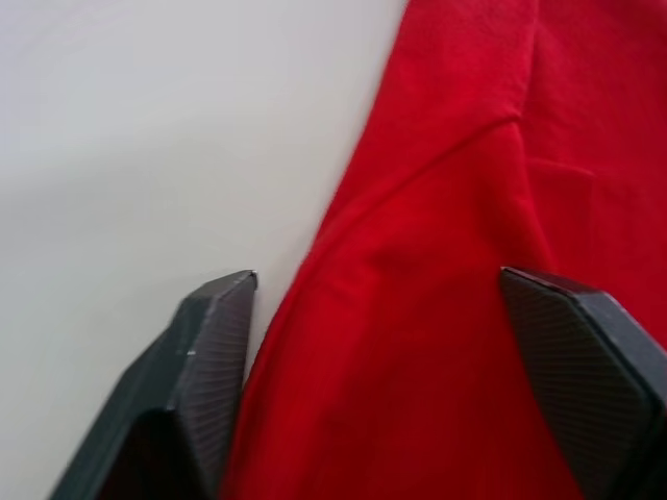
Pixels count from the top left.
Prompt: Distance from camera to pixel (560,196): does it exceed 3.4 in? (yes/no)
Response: yes

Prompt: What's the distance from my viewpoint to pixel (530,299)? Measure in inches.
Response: Maybe 3.2 in.

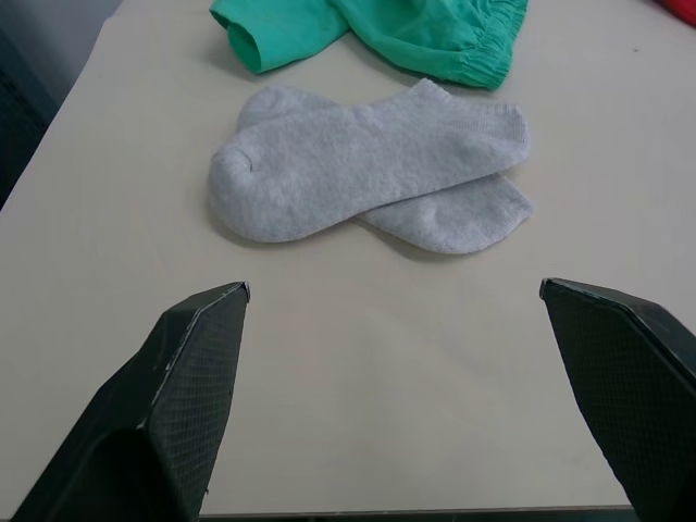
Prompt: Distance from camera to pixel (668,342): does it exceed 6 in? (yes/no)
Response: no

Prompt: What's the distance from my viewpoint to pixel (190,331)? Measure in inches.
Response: Maybe 2.7 in.

